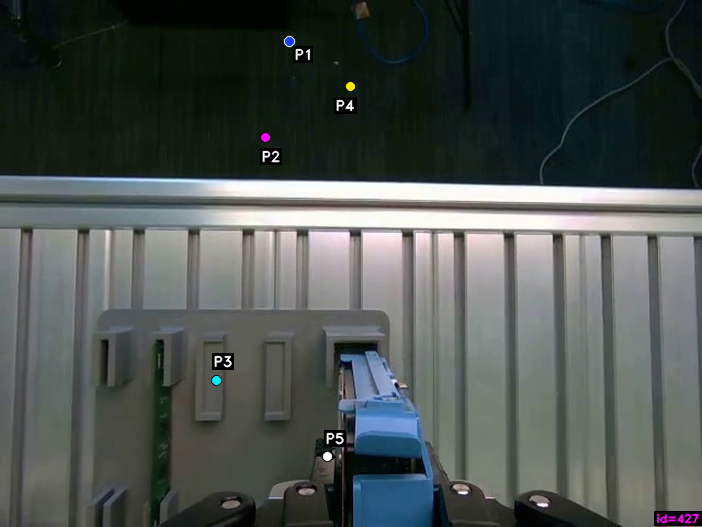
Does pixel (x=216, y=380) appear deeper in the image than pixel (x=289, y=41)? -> no
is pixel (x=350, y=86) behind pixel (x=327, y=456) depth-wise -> yes
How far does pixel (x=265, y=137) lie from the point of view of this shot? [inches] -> 45.0 in
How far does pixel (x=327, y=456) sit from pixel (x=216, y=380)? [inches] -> 7.3 in
